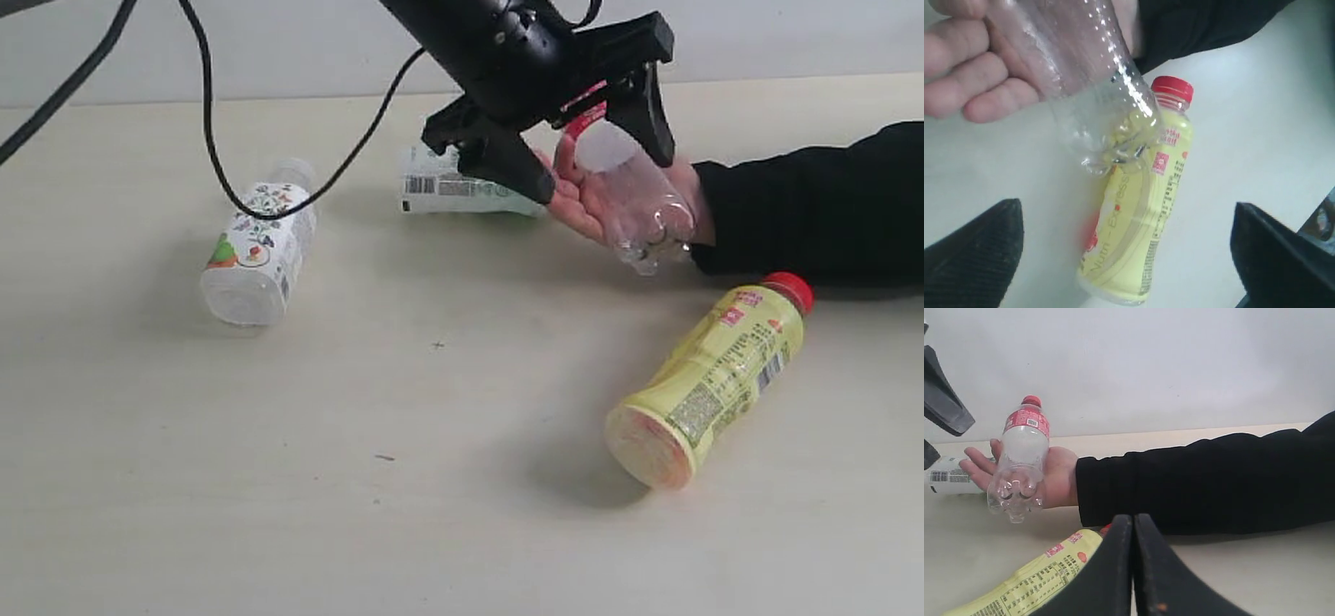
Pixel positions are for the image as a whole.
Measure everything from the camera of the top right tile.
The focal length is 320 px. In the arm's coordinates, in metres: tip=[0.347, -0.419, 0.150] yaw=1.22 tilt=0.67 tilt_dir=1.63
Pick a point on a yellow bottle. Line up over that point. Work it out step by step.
Yellow bottle: pixel (1143, 218)
Spot straight below the gripper: (1009, 162)
Offset right in the image: about 0.085 m
Offset up in the image: about -0.046 m
Image right, in the arm's axes = (cos(yaw), sin(yaw)) = (cos(1.22), sin(1.22)) = (0.344, 0.939)
Image up, in the arm's axes = (-sin(yaw), cos(yaw)) = (-0.939, 0.344)
Move = offset right * image right + offset up * image up = 0.085 * (0.344, 0.939) + (-0.046) * (-0.939, 0.344) = (0.072, 0.064) m
New position = tip + move = (0.347, -0.419) + (0.072, 0.064) = (0.419, -0.355) m
Distance to move = sqrt(0.072^2 + 0.064^2) = 0.096 m
Already lined up (within 0.02 m)? 0.096 >= 0.02, so no
